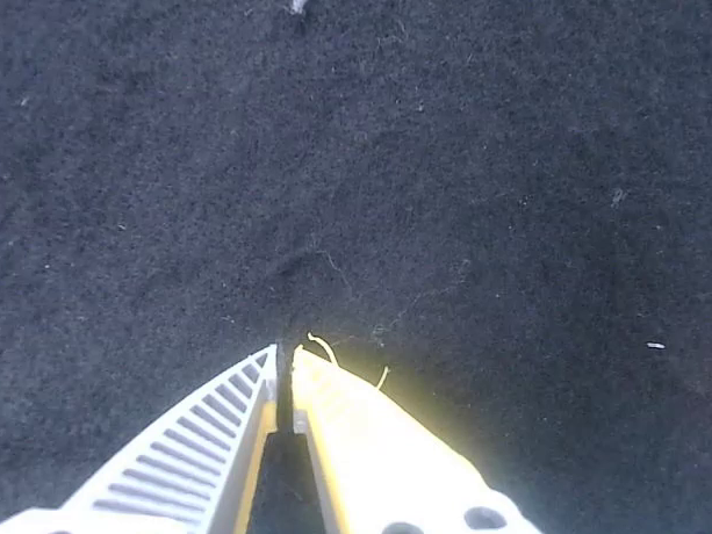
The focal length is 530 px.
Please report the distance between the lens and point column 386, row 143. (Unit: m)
About 0.151 metres from the camera.
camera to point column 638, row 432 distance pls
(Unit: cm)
15.2 centimetres or so.
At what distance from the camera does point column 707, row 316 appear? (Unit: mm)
Depth: 156 millimetres.
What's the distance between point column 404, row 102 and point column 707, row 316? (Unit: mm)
Around 107 millimetres.
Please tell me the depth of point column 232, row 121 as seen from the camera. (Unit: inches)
Roughly 5.8 inches.
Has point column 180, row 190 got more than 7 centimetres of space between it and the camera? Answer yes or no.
Yes.
